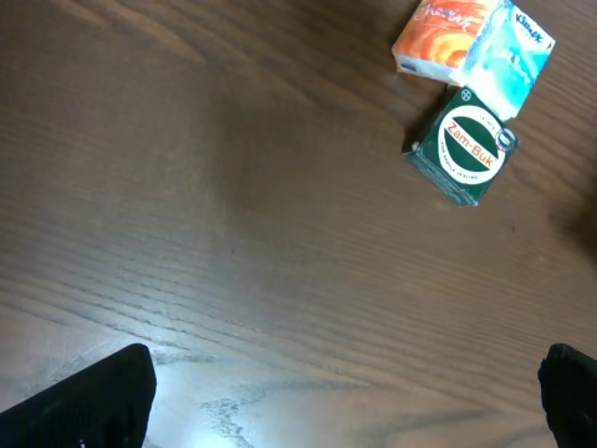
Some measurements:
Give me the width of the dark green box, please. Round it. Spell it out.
six centimetres
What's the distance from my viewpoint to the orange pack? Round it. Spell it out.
twenty-six centimetres
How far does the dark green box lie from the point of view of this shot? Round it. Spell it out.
twenty-eight centimetres
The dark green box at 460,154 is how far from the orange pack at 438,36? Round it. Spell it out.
eight centimetres
